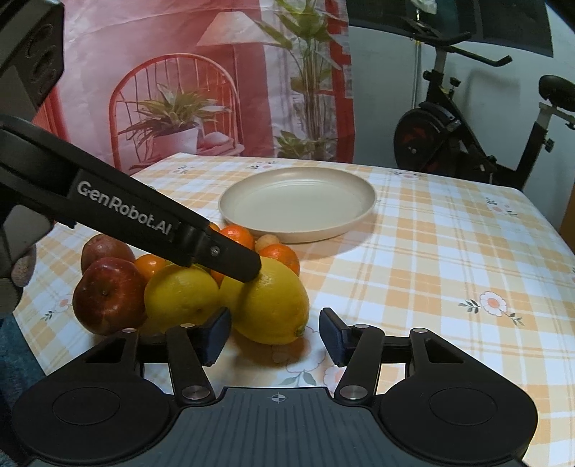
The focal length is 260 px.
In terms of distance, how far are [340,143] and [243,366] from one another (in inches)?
41.15

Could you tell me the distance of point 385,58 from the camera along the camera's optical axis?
3.740 ft

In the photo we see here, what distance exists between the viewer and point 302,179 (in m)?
0.40

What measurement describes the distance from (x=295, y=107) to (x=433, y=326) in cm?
90.1

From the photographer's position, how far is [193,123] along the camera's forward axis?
73.3 cm

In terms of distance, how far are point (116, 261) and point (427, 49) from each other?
73.05 inches

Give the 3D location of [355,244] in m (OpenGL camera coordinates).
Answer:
(0.084, 0.008, -0.272)

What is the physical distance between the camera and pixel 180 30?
54.6 centimetres

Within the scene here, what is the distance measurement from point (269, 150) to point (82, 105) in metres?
0.65

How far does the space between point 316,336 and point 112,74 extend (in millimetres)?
814

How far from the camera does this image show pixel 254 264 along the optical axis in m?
0.15

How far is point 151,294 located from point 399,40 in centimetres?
178.1

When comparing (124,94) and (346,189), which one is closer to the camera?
(346,189)

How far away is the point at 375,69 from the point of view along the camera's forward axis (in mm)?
1167

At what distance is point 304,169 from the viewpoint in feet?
1.33

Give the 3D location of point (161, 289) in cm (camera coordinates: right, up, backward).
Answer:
(-7.3, -2.4, -16.2)

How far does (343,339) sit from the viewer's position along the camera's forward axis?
3.86 inches

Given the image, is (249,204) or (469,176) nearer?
(249,204)

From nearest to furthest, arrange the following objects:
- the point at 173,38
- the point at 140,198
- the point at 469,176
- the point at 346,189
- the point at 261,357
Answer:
the point at 140,198
the point at 261,357
the point at 346,189
the point at 173,38
the point at 469,176

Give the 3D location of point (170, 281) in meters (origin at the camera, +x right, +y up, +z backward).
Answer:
(-0.066, -0.019, -0.162)

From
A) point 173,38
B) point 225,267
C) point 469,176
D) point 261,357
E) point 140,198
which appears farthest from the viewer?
point 469,176

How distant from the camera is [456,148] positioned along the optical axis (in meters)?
0.96

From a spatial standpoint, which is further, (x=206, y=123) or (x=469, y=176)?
(x=469, y=176)
